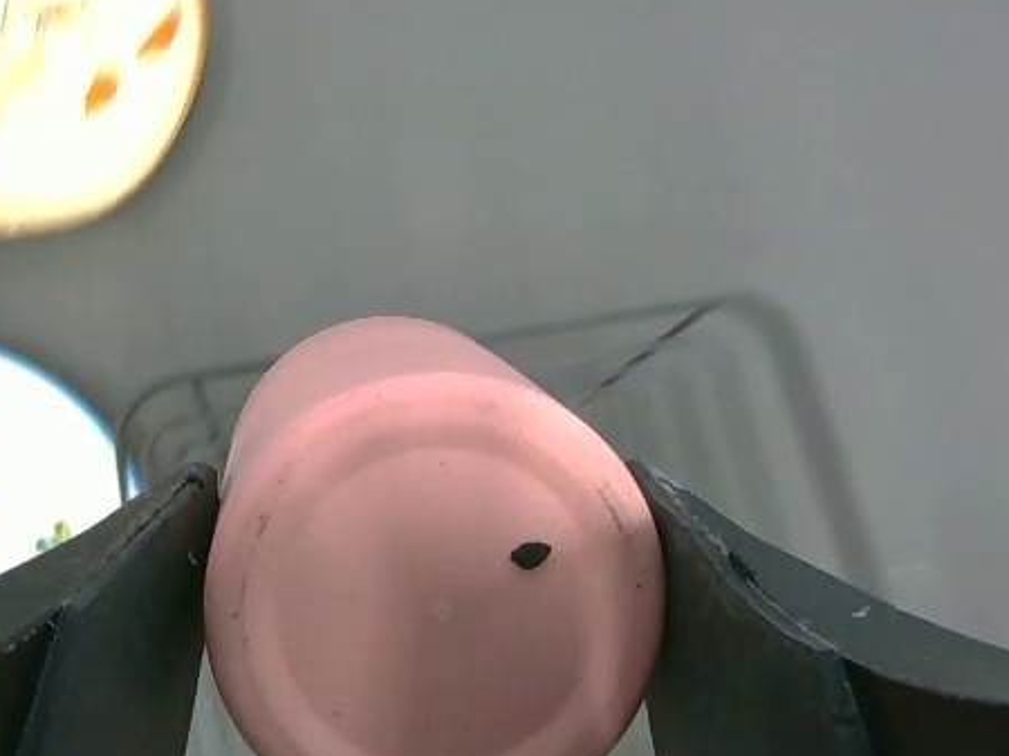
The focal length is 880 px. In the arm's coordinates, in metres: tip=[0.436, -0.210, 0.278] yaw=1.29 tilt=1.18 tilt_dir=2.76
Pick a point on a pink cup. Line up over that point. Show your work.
Pink cup: pixel (436, 584)
Spot straight below the gripper: (420, 486)
Gap right in the image: about -0.006 m
Gap up in the image: about -0.017 m
Image right, in the arm's axes = (cos(yaw), sin(yaw)) = (cos(1.29), sin(1.29)) = (0.277, 0.961)
Image up, in the arm's axes = (-sin(yaw), cos(yaw)) = (-0.961, 0.277)
Move = gap right * image right + gap up * image up = -0.006 * (0.277, 0.961) + (-0.017) * (-0.961, 0.277) = (0.015, -0.010) m
Goal = tip + move = (0.436, -0.210) + (0.015, -0.010) = (0.451, -0.220) m
Length of the move = sqrt(0.015^2 + (-0.010)^2) = 0.018 m
Already lined up (within 0.02 m)? 0.018 < 0.02, so yes
